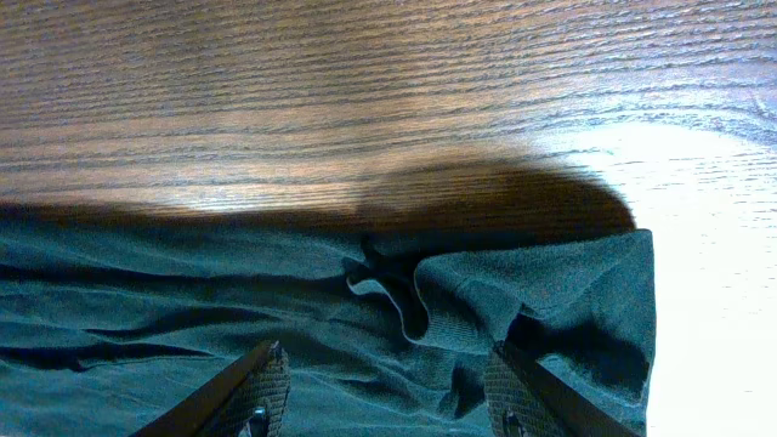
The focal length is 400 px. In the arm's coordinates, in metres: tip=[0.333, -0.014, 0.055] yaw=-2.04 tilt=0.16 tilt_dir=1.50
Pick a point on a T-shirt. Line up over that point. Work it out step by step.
T-shirt: at (182, 291)
Spot straight below the gripper: (409, 231)
Error right in the picture ≈ -0.099 m
Error up in the picture ≈ -0.035 m
Picture right, in the arm's axes = (cos(yaw), sin(yaw)) = (cos(-2.04), sin(-2.04)) = (-0.452, -0.892)
Picture up, in the arm's axes = (-sin(yaw), cos(yaw)) = (0.892, -0.452)
Move = error right × picture right + error up × picture up = -0.099 × (-0.452, -0.892) + (-0.035) × (0.892, -0.452) = (0.014, 0.104) m
Goal = tip + move = (0.333, -0.014) + (0.014, 0.104) = (0.347, 0.090) m
Length of the move = √(0.014² + 0.104²) = 0.105 m
Lined up before moving (within 0.02 m)? 0.105 ≥ 0.02, so no
